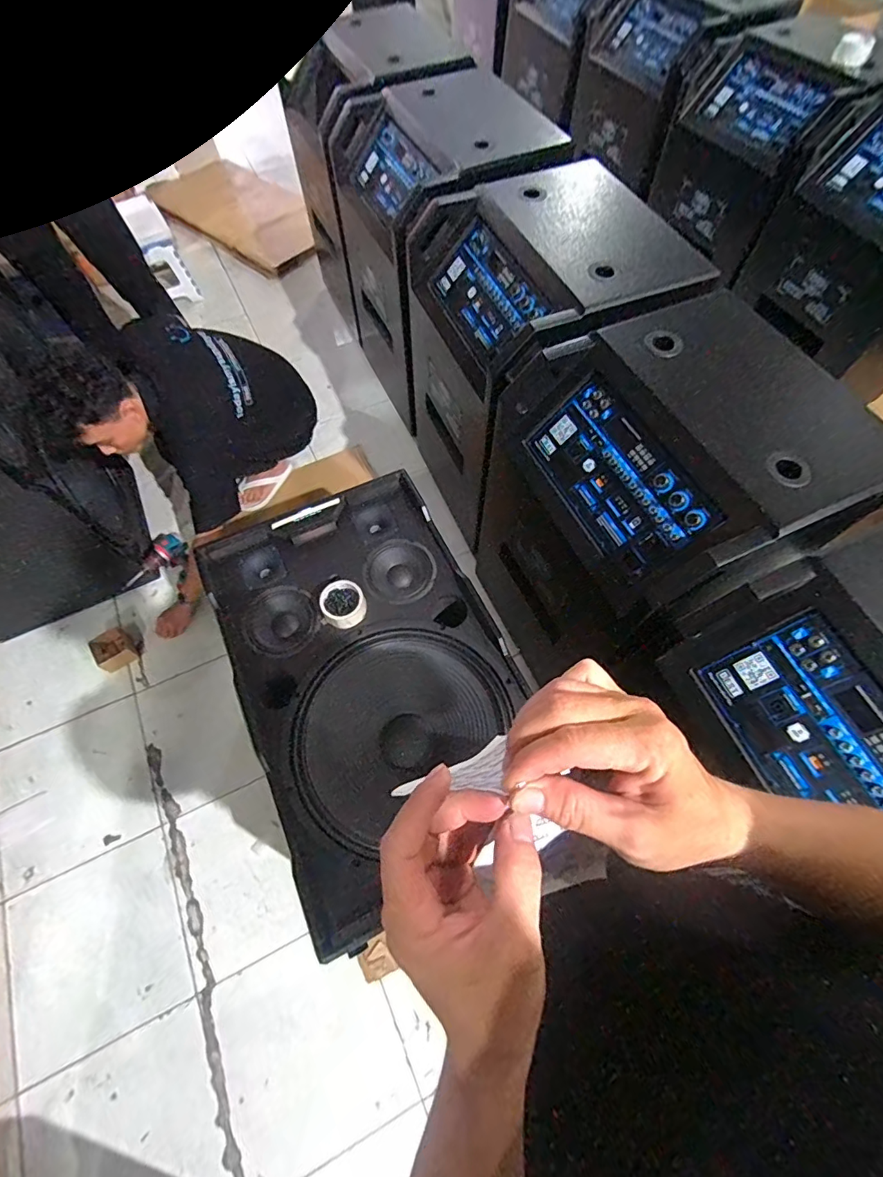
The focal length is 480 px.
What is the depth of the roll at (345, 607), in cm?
102.0
